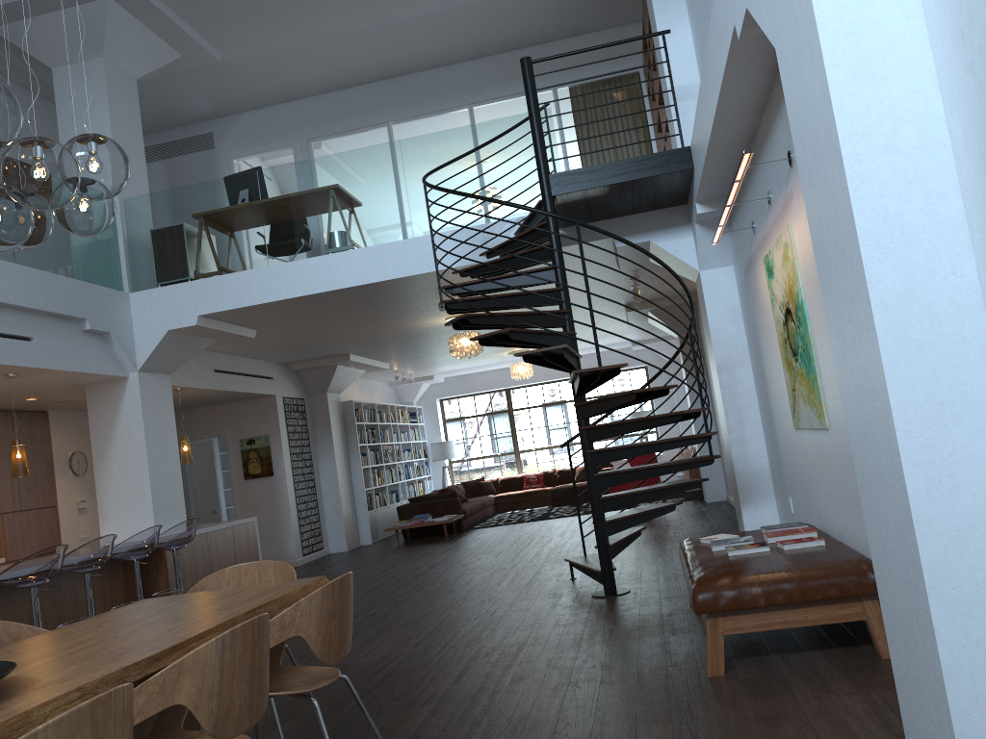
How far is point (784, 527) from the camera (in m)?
5.32
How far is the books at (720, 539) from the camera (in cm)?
536.5
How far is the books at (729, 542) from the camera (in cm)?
504.4
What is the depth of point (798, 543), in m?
4.68
